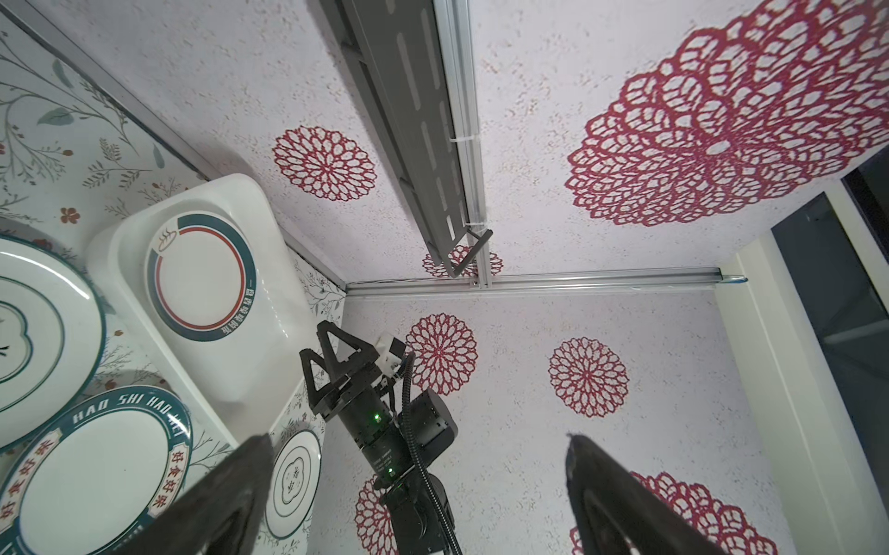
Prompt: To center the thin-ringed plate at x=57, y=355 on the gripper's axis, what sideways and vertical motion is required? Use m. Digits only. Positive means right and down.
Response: -0.367, 0.120

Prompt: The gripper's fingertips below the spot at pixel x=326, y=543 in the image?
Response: no

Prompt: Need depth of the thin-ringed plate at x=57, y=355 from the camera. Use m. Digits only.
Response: 0.310

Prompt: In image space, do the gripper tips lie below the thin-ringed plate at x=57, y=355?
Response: yes

